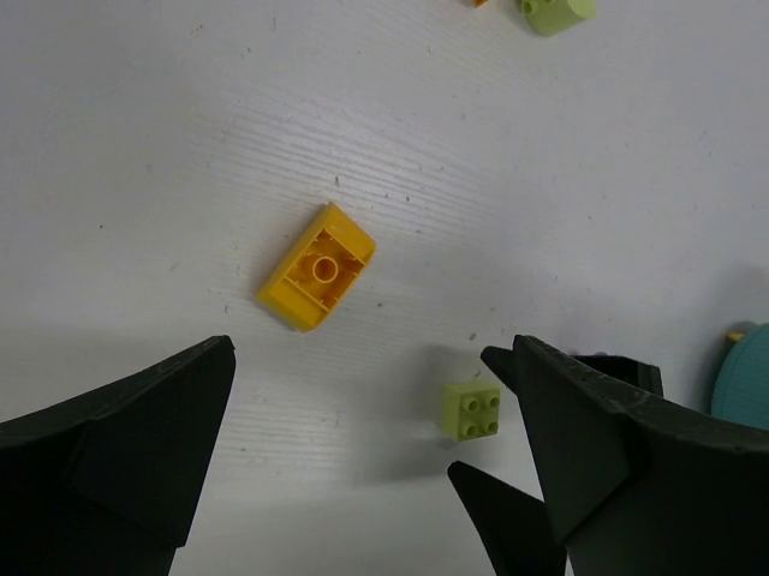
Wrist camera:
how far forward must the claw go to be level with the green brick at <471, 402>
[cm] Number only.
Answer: 4.8
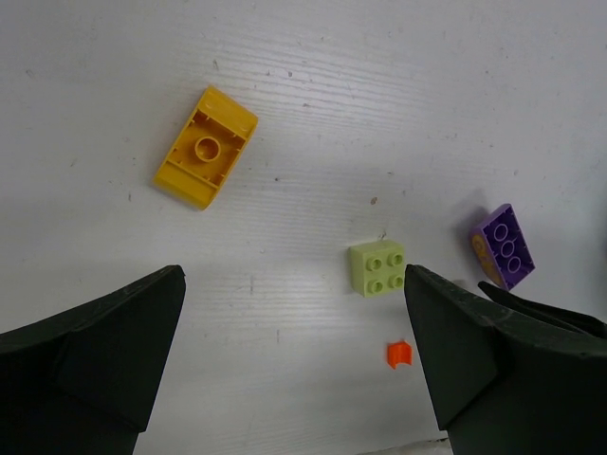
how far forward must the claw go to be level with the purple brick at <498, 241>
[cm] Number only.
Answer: 8.6
